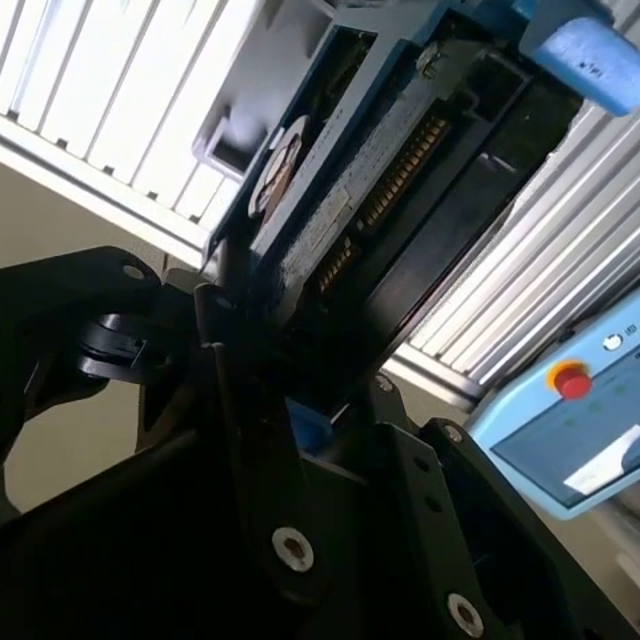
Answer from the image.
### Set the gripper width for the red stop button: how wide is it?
It's about 1 inch across.

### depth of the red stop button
Estimated at 19 inches.

